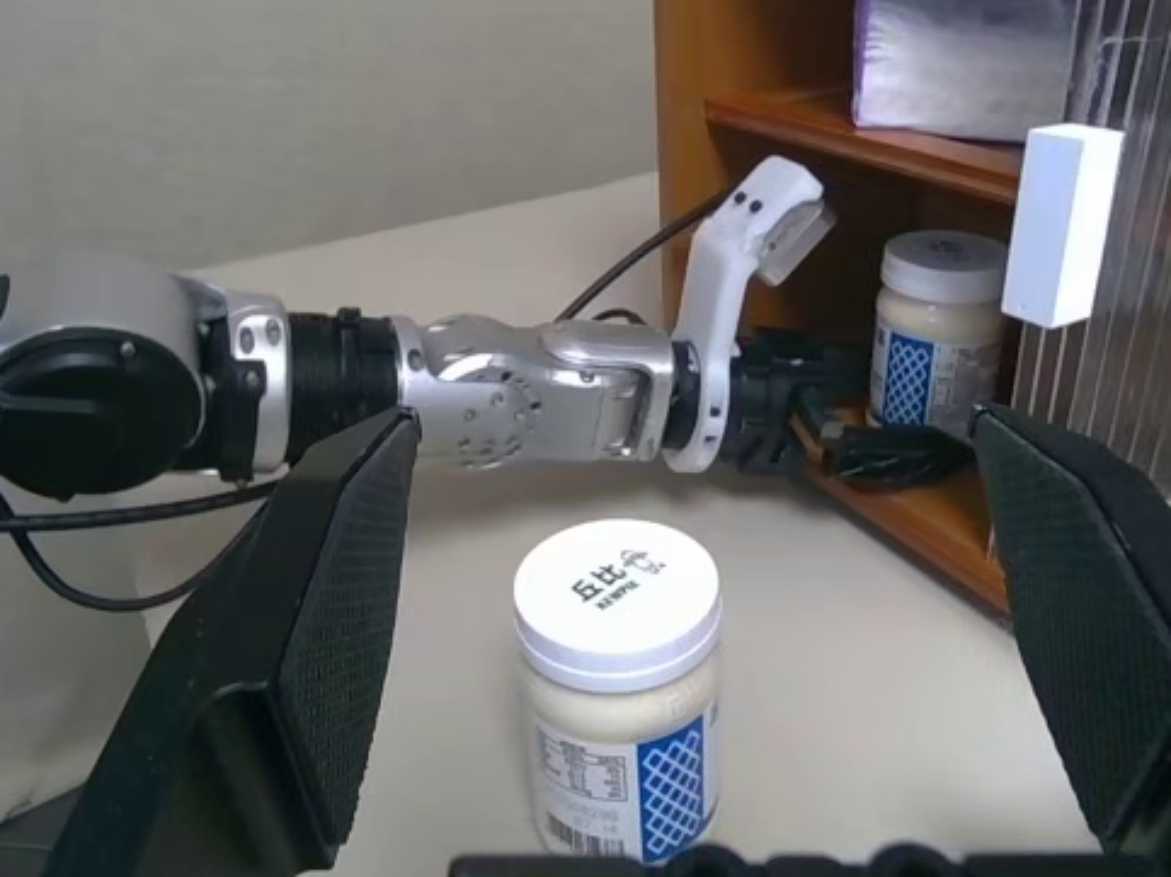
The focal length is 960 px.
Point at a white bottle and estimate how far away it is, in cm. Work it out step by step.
Position in the image: (617, 597)
Edge pixels: (524, 691), (716, 691)
Span in pixels = 716 − 524 = 192 px
Real span ≈ 5.2 cm
Depth = focal length × real span / span in pixels = 960 × 5.2 / 192 = 26.0 cm
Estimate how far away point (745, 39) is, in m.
0.448
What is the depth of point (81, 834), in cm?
5.9
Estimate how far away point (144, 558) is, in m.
0.423
